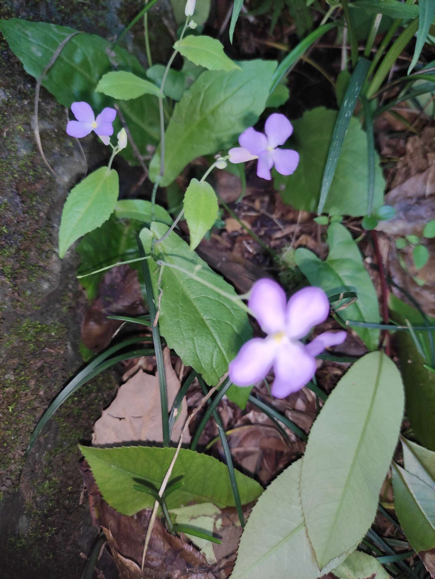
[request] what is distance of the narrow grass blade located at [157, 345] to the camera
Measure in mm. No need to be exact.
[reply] 200
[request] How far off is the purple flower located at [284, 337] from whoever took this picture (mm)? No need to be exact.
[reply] 141
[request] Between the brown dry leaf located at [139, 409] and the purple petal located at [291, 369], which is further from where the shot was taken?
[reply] brown dry leaf
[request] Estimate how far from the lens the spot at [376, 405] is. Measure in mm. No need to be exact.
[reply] 208
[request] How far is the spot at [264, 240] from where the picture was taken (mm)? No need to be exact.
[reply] 278
